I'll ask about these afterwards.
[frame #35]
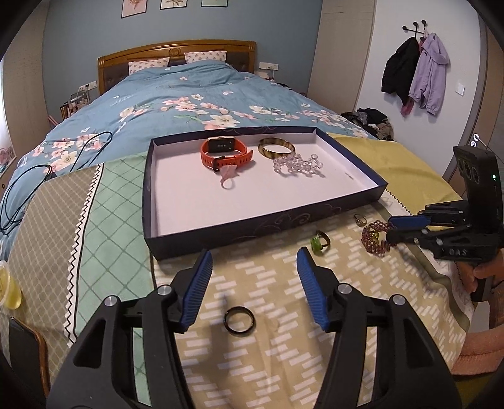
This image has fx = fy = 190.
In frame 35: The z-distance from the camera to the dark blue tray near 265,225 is 0.169 meters.
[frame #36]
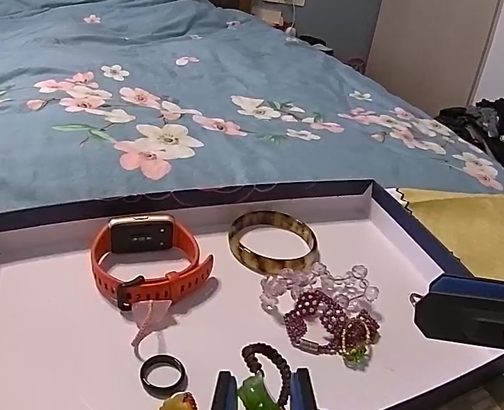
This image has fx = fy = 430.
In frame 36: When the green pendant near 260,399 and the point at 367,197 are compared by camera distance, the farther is the point at 367,197.
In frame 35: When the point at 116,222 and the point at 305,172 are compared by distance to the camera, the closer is the point at 116,222.
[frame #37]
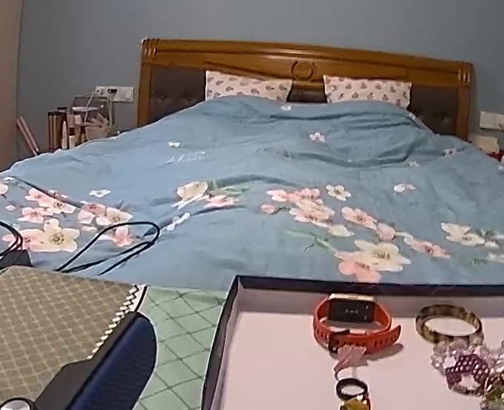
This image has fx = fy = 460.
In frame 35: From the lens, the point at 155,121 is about 0.471 meters away.
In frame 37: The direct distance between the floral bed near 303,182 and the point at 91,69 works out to 2.006 meters.
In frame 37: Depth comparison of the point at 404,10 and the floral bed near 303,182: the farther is the point at 404,10.
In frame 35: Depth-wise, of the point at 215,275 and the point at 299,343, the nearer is the point at 299,343.
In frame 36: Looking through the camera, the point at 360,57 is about 2.631 meters away.
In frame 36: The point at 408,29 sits 2.247 meters from the camera.
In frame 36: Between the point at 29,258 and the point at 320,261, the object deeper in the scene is the point at 320,261.
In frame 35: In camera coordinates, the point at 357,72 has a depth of 1.497 meters.
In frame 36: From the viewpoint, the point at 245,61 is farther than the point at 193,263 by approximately 0.922 meters.
